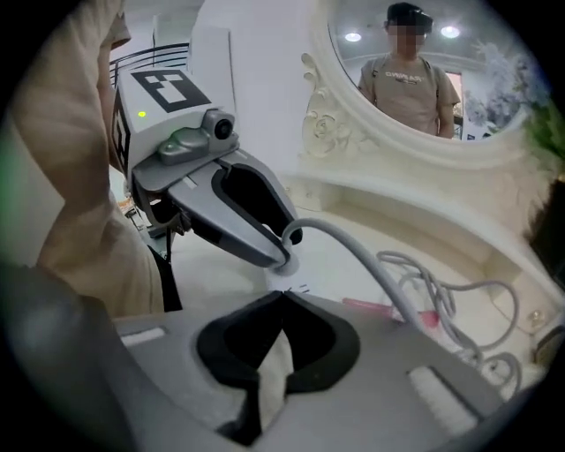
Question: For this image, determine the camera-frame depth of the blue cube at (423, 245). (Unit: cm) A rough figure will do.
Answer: not in this picture

